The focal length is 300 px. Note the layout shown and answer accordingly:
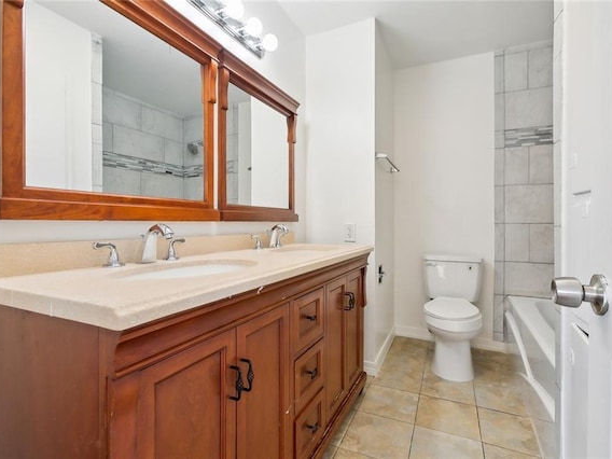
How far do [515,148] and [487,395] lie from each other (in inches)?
70.4

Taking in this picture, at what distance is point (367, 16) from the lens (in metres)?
1.96

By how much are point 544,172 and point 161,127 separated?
257 cm

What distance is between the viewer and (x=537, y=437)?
54.0 inches

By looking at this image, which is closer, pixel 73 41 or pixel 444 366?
pixel 73 41

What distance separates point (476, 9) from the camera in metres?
1.87

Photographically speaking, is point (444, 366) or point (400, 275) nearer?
point (444, 366)

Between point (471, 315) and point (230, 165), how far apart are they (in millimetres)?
1689

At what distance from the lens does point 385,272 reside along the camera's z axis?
90.8 inches

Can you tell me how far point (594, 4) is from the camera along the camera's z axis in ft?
1.70

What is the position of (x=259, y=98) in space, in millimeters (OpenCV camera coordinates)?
(-262, -741, 1710)

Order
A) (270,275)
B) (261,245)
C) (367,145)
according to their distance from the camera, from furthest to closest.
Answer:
(367,145)
(261,245)
(270,275)

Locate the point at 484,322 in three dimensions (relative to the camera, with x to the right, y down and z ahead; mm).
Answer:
(1430, 745, 2366)

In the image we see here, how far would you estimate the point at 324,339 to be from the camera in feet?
4.08

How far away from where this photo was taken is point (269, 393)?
2.89 feet

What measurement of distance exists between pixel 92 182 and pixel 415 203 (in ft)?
7.57

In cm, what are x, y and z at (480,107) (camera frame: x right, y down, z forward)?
(141, -99, 239)

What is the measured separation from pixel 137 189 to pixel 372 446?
147 centimetres

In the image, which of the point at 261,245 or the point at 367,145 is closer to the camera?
the point at 261,245

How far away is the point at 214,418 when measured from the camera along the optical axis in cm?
69

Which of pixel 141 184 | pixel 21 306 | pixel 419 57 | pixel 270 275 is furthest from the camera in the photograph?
pixel 419 57

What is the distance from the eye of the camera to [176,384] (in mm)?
596

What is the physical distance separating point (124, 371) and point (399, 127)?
2677mm
